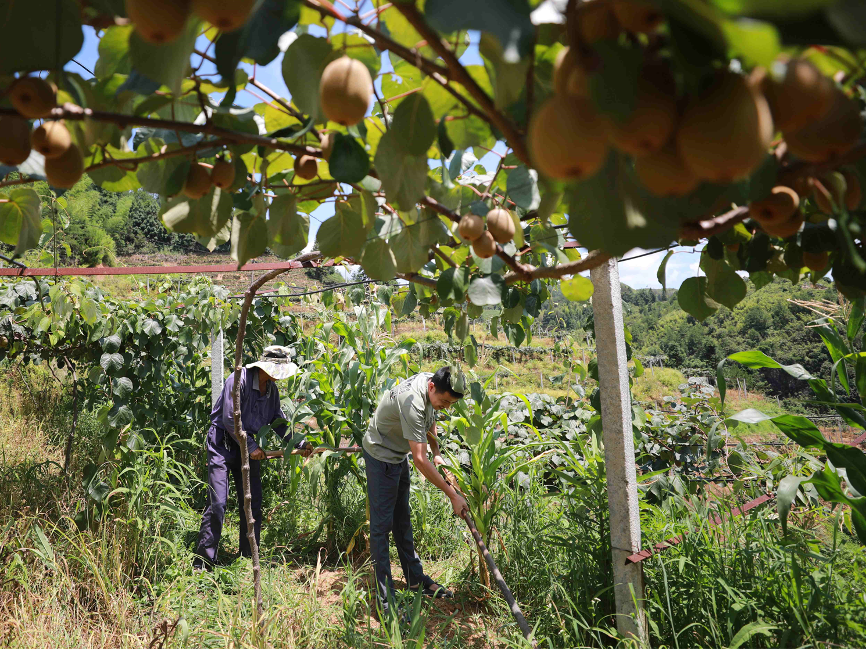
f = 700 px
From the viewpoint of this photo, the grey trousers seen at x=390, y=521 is 4.27 metres away.
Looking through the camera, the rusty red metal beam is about 4.44 metres away.
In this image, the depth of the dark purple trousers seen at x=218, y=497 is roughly 4.62 metres.
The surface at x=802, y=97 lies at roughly 1.07 metres from the camera.
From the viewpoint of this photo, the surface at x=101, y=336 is 5.07 metres away.
